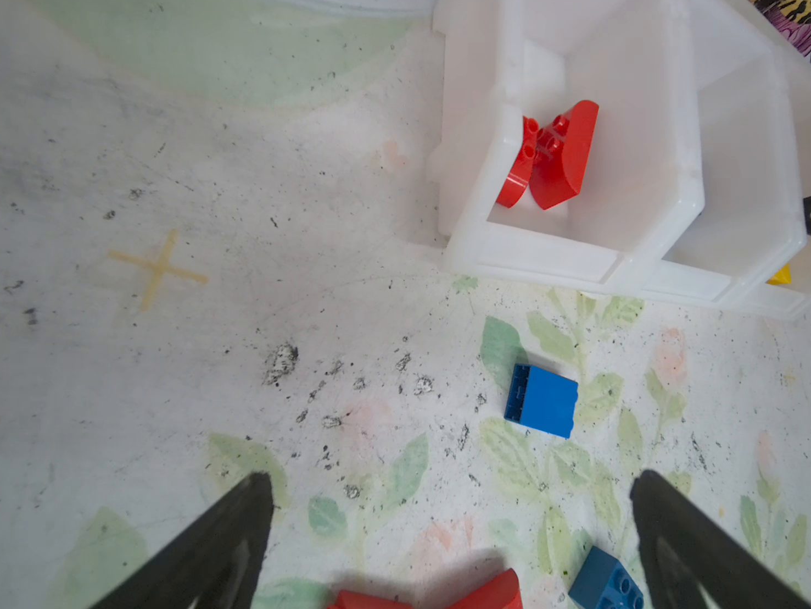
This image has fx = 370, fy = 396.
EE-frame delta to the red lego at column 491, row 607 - right by 17 millimetres / down by 117 millimetres / forward by 30 millimetres
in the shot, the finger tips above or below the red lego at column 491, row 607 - above
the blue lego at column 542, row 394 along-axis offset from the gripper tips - 97 millimetres
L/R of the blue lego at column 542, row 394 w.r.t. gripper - right
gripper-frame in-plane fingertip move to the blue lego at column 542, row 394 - right by 48 millimetres / down by 56 millimetres
